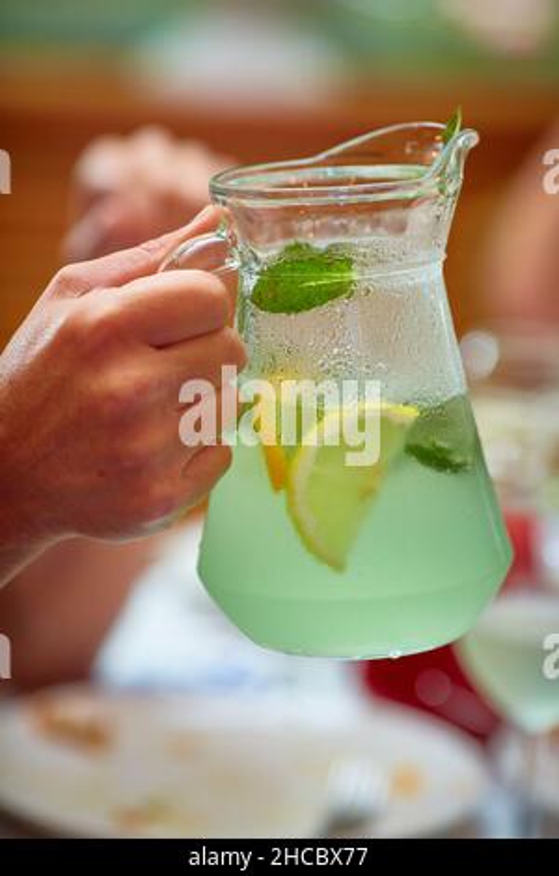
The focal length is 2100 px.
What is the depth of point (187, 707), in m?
1.47
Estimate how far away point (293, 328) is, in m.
0.81
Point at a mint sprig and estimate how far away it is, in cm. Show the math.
Pixel: (304, 278)
Edge pixels: (252, 295), (353, 265)
Size in pixels = √((353 − 252)² + (295 − 265)²) = 105 px
Actual size ≈ 4.0 cm
Distance from the camera = focal length × actual size ÷ size in pixels = 2100 × 4.0 ÷ 105 = 80.0 cm
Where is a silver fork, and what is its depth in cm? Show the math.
Pixel: (353, 798)
Edge pixels: (338, 835), (368, 763)
Size in pixels = √((368 − 338)² + (835 − 763)²) = 78 px
Actual size ≈ 4.9 cm
Distance from the camera = focal length × actual size ÷ size in pixels = 2100 × 4.9 ÷ 78 = 131.9 cm
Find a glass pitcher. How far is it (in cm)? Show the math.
Pixel: (353, 332)
Edge pixels: (345, 146), (360, 657)
Size in pixels = √((360 − 345)² + (657 − 146)²) = 511 px
Actual size ≈ 19.6 cm
Distance from the camera = focal length × actual size ÷ size in pixels = 2100 × 19.6 ÷ 511 = 80.5 cm
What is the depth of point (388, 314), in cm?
80.7
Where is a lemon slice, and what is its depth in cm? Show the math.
Pixel: (340, 481)
Edge pixels: (306, 545), (384, 403)
Size in pixels = √((384 − 306)² + (545 − 403)²) = 162 px
Actual size ≈ 6.2 cm
Distance from the camera = focal length × actual size ÷ size in pixels = 2100 × 6.2 ÷ 162 = 80.4 cm
